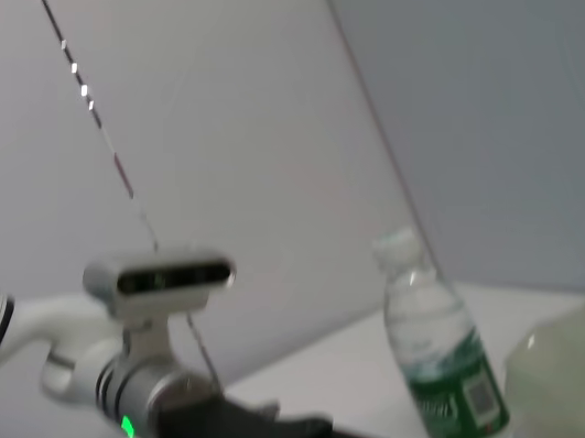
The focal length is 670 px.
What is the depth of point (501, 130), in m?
0.720
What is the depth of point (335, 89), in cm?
91.8
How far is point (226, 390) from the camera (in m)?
0.872
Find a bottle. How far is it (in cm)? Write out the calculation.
Location: (434, 337)
Endpoints: (402, 370), (479, 340)
Span in the image = √((479 − 402)² + (370 − 340)²) = 83 px
Physical span ≈ 5.5 cm
Depth = focal length × physical span / span in the image = 670 × 5.5 / 83 = 44.4 cm
